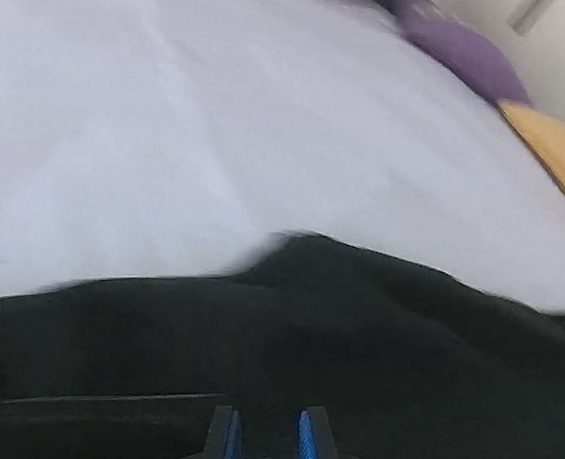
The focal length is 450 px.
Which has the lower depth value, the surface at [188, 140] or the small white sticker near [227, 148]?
small white sticker not found
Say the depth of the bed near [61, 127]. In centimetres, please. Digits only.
28.7
